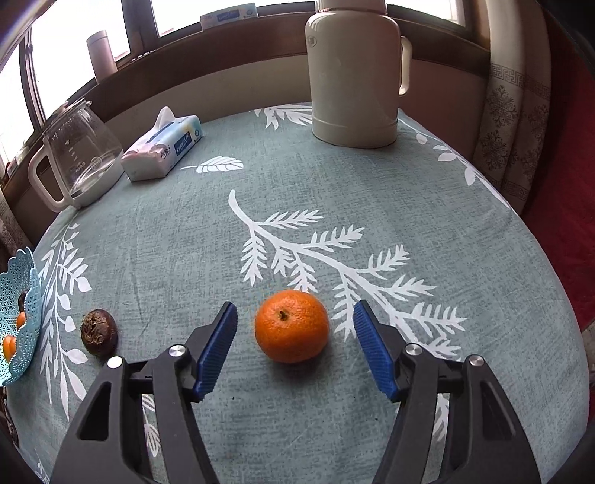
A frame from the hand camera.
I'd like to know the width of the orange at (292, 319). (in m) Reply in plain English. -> Close to 0.038 meters.
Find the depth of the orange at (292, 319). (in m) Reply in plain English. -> The orange at (292, 319) sits about 0.105 meters away.
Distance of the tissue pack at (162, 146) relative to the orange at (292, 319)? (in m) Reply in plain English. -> Approximately 0.301 meters.
